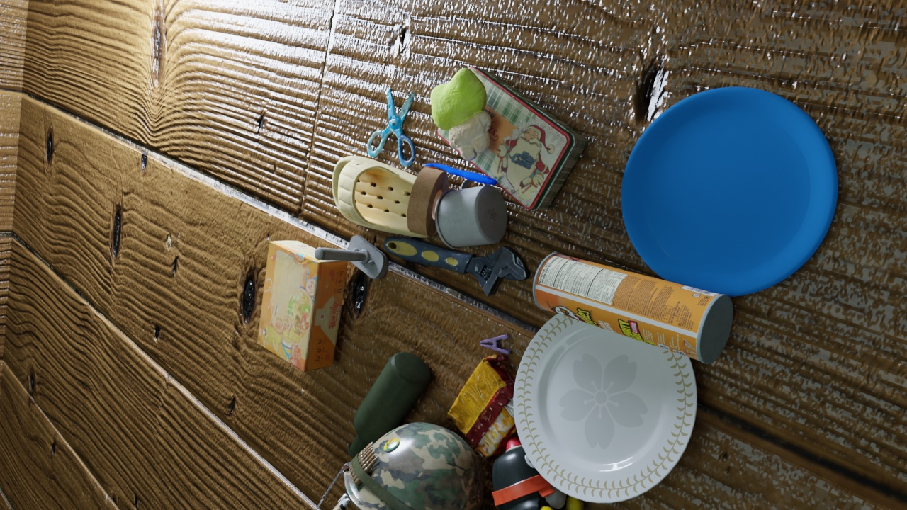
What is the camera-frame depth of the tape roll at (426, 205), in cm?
90.7
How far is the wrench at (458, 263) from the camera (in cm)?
96.3
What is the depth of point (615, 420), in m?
0.779
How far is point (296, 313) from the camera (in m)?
1.105
